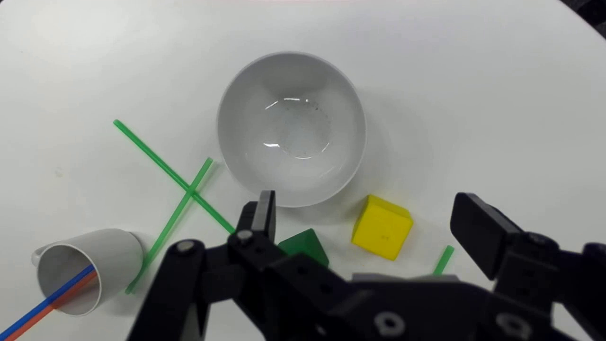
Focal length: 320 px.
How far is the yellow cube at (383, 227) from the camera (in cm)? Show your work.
True size ≈ 5.3 cm
Edge pixels: (359, 216), (405, 238)
Size in pixels = √((405 - 359)² + (238 - 216)²) = 51 px
Distance from the camera = focal length × true size / size in pixels = 320 × 5.3 / 51 = 33.3 cm
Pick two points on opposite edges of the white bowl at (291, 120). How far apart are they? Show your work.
True size ≈ 15.3 cm
Edge pixels: (291, 52), (291, 206)
Size in pixels = 206 - 52 = 154 px
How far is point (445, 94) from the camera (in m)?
0.360
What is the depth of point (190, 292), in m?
0.087
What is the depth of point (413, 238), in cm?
38.7
